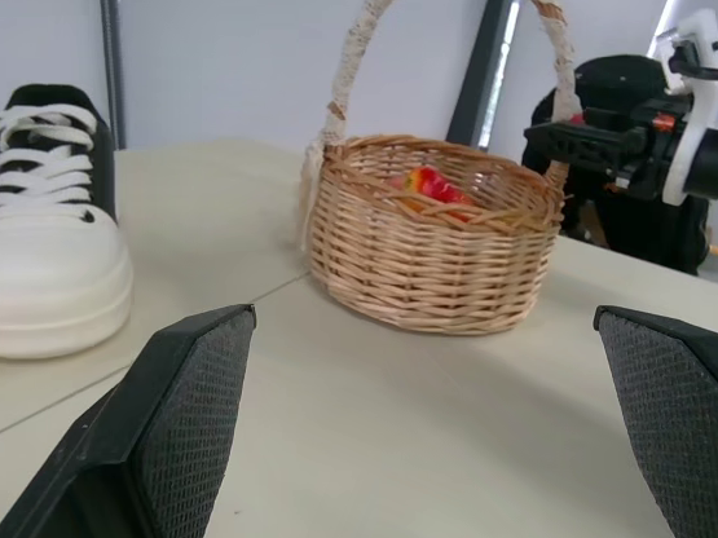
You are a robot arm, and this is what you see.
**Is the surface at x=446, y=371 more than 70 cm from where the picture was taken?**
No

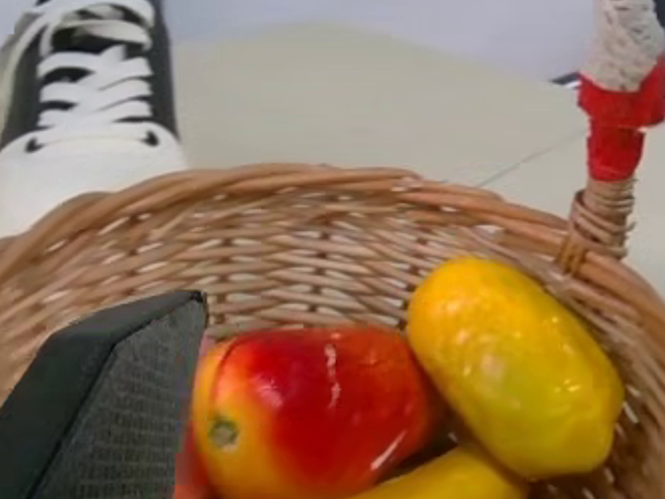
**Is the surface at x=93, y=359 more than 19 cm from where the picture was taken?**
No

